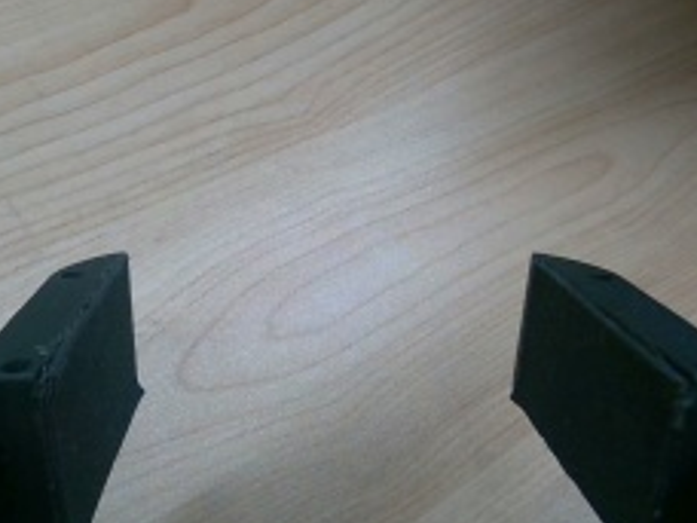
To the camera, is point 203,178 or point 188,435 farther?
point 203,178

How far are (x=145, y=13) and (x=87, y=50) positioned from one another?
0.082 feet

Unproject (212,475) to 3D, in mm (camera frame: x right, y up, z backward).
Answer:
(-26, -40, -121)

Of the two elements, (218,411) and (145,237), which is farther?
(145,237)

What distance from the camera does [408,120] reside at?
0.189 metres

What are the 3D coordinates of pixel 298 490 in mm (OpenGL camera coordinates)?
(-10, -43, -121)

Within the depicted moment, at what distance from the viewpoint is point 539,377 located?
0.100 metres

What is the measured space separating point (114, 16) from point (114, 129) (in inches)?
2.14

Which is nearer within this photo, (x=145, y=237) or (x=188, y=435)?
(x=188, y=435)

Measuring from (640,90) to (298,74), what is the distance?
0.100 m

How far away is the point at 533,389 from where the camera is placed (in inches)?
4.00

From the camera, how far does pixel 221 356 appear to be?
5.39 inches

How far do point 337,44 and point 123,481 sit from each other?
0.477 feet

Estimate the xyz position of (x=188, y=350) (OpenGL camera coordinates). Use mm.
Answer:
(-34, -19, -137)

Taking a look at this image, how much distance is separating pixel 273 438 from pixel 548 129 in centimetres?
11.8

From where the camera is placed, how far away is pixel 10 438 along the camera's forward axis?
0.218 ft

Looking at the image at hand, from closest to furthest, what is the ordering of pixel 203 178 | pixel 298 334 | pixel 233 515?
pixel 233 515 → pixel 298 334 → pixel 203 178

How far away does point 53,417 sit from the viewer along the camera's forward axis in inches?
2.67

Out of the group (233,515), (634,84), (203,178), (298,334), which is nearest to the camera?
(233,515)

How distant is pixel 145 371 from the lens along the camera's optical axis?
13.3 centimetres

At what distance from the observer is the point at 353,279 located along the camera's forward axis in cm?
15.3

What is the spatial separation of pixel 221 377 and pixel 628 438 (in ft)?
0.260

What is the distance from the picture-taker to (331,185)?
0.171m
